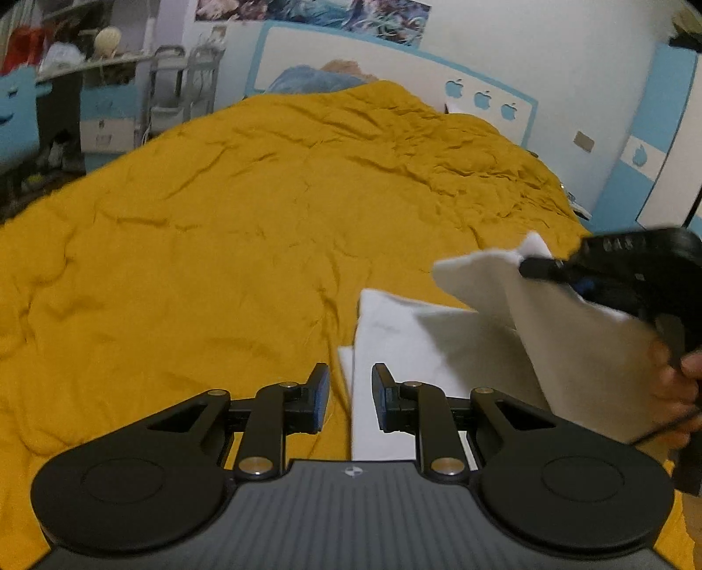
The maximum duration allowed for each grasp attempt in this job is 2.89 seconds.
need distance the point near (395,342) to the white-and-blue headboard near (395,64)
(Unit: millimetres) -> 1584
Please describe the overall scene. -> The scene is a bedroom viewed from above the foot of a bed, with a black two-fingered gripper in the foreground. White fabric lies on the yellow bed cover, and a hand holds a black device at the right. Blue and white furniture and a cluttered desk area are visible in the background.
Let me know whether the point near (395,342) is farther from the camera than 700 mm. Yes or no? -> No
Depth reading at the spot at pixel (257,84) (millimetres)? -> 1401
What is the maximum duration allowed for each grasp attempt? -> 2.89 seconds
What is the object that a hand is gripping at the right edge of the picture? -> It is a black handheld device whose narrow end points to the left.
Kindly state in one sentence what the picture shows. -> The picture shows a black gripper in front of a bed with a yellow cover and a piece of white fabric lying on it.
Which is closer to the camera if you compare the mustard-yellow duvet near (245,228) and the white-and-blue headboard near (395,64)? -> mustard-yellow duvet
